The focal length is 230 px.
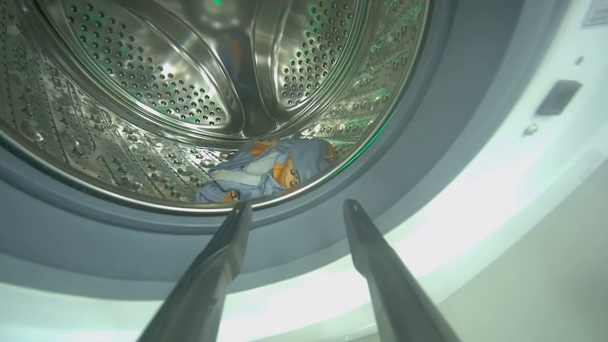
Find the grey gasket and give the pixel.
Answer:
(118, 246)

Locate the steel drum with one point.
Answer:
(142, 85)

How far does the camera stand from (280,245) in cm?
19.2

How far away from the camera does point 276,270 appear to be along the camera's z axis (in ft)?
0.560

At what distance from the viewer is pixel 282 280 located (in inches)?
6.47

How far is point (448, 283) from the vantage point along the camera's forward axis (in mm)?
194
